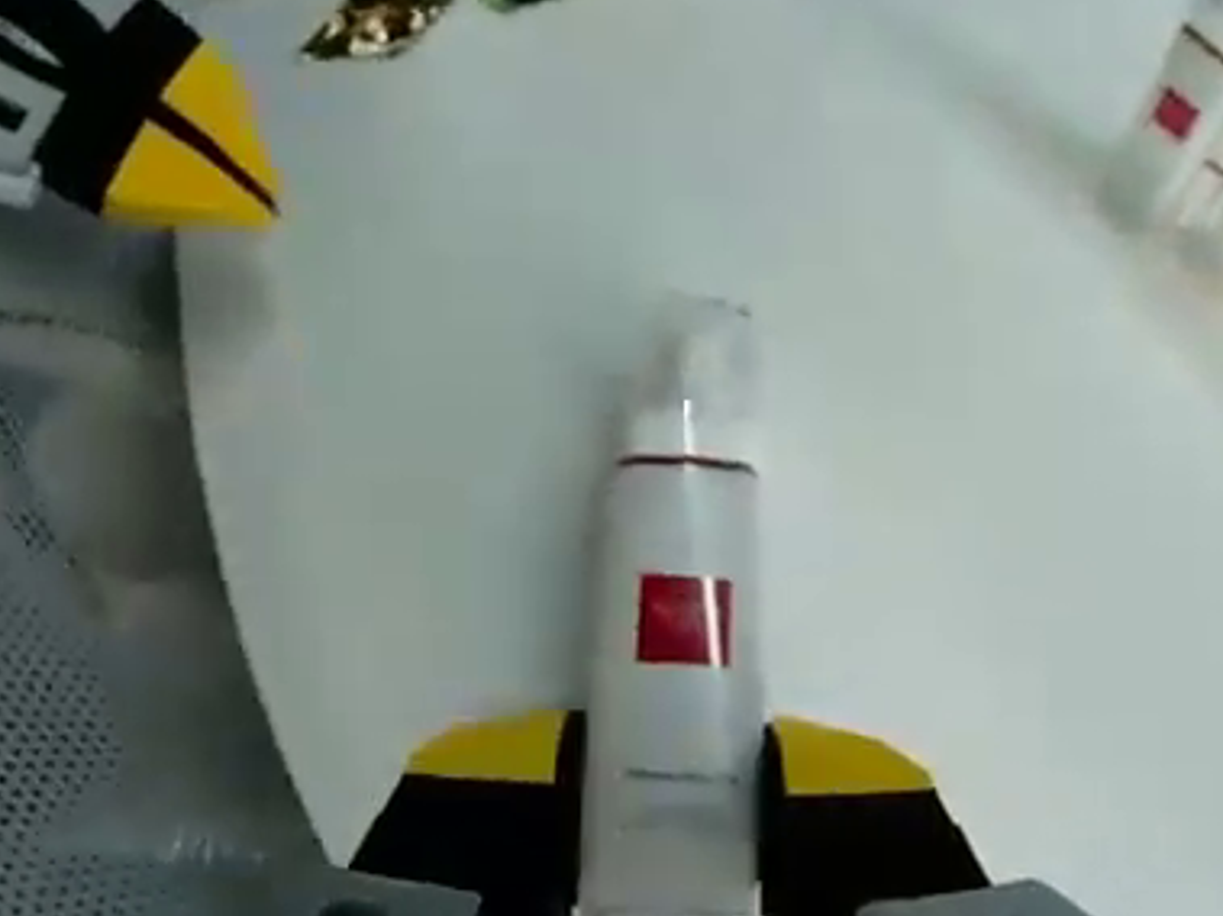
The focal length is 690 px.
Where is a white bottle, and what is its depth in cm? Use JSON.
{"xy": [679, 714], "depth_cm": 9.6}
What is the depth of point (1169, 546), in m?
0.15
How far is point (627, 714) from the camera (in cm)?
9.7
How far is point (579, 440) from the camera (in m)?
0.16
